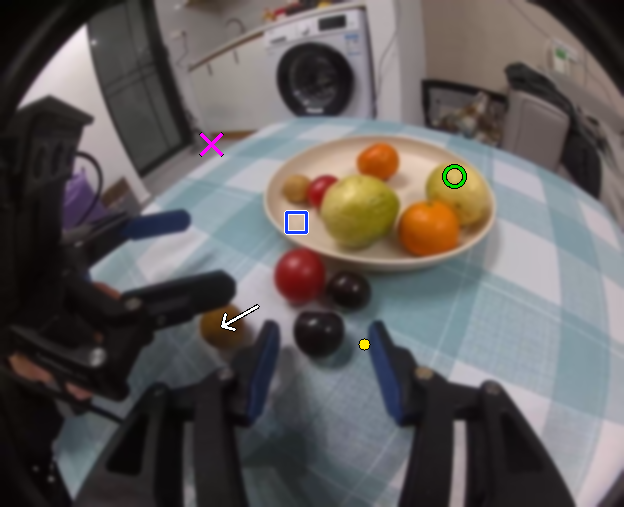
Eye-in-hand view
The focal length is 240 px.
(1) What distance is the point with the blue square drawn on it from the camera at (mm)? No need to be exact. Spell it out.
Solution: One hundred ninety-three millimetres.
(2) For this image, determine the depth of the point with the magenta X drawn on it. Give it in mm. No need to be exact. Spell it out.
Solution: One thousand nine hundred thirty-eight millimetres.
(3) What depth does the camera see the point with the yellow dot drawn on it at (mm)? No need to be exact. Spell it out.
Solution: One hundred twenty-seven millimetres.
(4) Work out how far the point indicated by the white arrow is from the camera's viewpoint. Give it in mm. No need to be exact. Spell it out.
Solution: One hundred twenty-one millimetres.
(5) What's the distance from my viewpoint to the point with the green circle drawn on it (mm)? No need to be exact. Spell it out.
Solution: One hundred thirty-eight millimetres.
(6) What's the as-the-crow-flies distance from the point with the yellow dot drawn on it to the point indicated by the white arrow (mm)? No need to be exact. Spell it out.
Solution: Seventy-nine millimetres.
